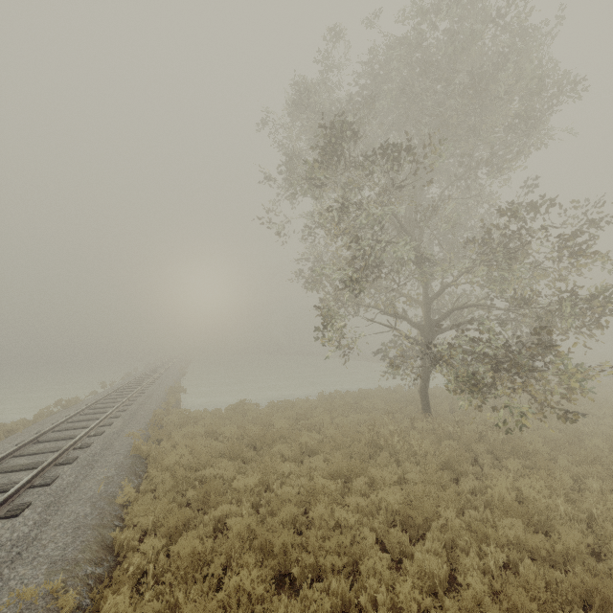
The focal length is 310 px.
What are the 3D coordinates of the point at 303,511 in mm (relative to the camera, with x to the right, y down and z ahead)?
(-75, 4595, 6855)

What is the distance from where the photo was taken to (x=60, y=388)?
33719 mm

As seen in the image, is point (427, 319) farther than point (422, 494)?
Yes

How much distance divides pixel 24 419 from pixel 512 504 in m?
20.7

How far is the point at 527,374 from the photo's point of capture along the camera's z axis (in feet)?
27.4

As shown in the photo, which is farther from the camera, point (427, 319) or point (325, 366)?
point (325, 366)

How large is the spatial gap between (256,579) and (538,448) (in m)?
8.79

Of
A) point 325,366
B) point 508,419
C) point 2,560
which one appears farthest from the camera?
point 325,366

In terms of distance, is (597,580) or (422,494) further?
(422,494)

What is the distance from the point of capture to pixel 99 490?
7293mm

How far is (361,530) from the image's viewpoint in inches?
232

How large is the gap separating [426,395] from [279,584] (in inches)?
396

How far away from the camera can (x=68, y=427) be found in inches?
488

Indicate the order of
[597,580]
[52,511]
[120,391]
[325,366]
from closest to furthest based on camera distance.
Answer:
[597,580]
[52,511]
[120,391]
[325,366]

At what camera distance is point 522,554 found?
521 centimetres

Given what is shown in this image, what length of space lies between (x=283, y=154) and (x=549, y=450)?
1426cm

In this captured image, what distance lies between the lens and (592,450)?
828 centimetres

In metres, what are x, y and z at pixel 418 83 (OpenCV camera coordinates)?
(4.05, -8.08, 11.12)

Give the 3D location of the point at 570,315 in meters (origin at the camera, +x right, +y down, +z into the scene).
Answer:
(8.25, 0.28, 9.59)

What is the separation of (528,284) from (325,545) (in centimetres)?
998

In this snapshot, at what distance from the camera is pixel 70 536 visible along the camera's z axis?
18.6 feet
